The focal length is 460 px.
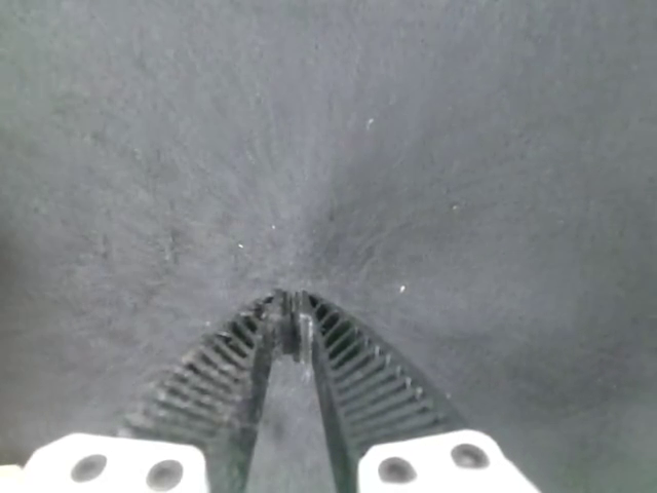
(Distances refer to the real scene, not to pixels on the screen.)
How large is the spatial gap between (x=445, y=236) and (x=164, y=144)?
8.2 centimetres

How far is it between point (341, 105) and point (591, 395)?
0.118 metres

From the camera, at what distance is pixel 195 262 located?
13.7 cm

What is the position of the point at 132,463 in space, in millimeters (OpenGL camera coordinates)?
(-29, -35, -72)

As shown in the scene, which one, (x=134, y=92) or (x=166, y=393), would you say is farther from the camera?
(x=134, y=92)

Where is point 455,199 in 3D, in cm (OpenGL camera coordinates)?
(3.7, 1.1, -12.9)

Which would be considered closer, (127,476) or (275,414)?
(127,476)

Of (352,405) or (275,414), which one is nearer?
(352,405)

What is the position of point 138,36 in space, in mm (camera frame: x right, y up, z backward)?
(-47, 52, -120)

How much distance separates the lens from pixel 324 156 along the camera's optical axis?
0.416ft

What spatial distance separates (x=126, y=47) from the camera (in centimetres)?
12.0

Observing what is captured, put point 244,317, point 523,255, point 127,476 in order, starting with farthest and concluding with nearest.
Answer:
point 523,255 > point 244,317 > point 127,476

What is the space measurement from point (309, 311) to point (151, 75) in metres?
0.074

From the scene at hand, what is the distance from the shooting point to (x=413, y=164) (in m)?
0.127

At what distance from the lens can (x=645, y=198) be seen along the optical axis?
0.128 m

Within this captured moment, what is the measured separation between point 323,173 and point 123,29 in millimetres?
63

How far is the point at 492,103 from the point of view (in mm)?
122

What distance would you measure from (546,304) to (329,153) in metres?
0.078

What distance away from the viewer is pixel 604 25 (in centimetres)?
11.5

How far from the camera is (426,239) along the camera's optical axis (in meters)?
0.133

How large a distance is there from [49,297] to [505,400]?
0.474 ft

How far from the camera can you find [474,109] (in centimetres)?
12.2

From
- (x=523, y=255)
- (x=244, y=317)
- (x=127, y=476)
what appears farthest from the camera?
(x=523, y=255)
